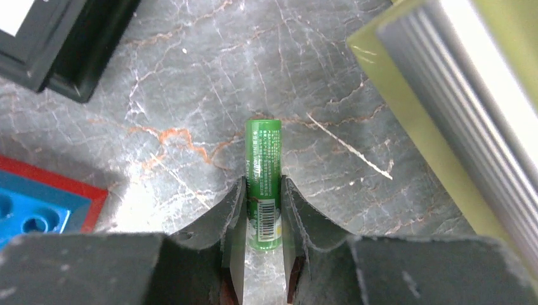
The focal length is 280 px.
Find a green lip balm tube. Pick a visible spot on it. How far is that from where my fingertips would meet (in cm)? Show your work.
Where the fingertips would meet: pixel (264, 184), depth ≈ 15.0 cm
Green lip balm tube: pixel (262, 135), depth ≈ 13.0 cm
Ahead = object depth − fingertip depth = 13.0 − 15.0 = -2.0 cm
Right of the fingertips ≈ -0.1 cm
Down from the fingertips ≈ -2.5 cm
Total distance = √(ahead² + right² + down²) = √((-2.0)² + (-0.1)² + (-2.5)²) = 3.2 cm
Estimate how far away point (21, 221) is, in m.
0.100
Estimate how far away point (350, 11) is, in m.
0.162
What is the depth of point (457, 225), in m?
0.186
